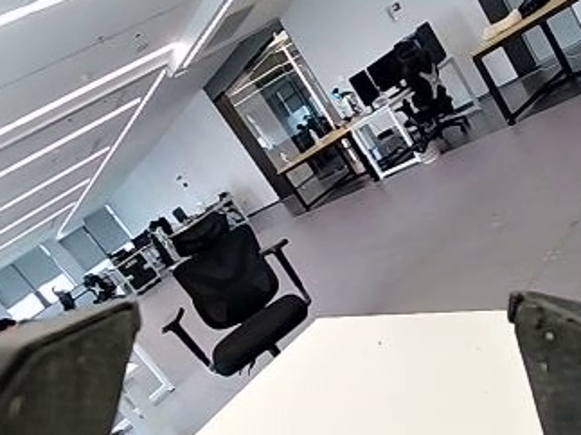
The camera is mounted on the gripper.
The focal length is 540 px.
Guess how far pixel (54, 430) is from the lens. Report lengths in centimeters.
7.3 centimeters.

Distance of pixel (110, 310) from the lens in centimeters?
9.0 centimeters.

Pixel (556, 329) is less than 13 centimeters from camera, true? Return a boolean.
True

